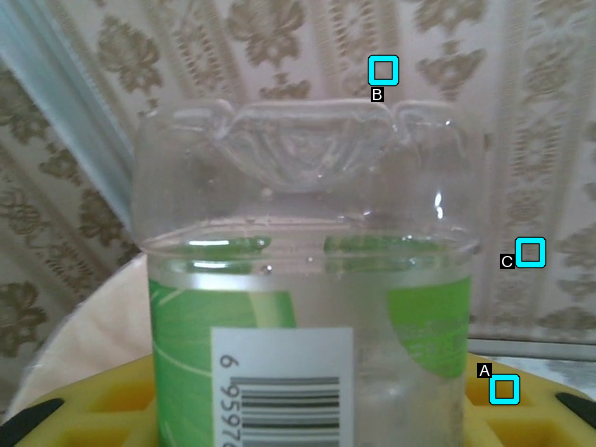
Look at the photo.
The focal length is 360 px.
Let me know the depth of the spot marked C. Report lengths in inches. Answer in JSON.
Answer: {"estimate_in": 15.5}
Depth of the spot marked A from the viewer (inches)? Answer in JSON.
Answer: {"estimate_in": 2.8}
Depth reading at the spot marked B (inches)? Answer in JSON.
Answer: {"estimate_in": 11.9}
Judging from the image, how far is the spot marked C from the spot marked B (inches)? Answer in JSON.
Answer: {"estimate_in": 10.2}
